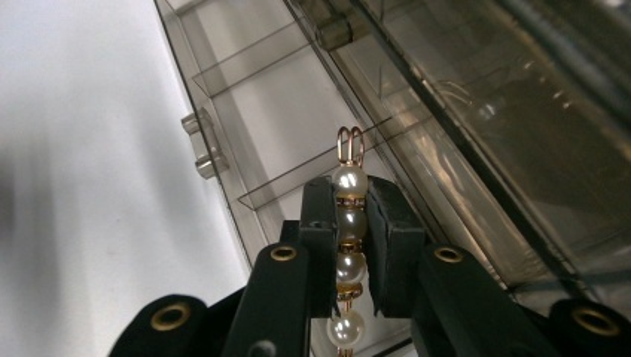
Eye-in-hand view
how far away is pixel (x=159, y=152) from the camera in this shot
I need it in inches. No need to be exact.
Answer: 7in
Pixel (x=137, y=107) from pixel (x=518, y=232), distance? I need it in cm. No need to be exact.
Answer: 20cm
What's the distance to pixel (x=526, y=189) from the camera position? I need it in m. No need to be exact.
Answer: 0.06m
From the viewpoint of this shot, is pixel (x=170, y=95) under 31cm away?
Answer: yep
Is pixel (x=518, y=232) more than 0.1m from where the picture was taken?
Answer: nope
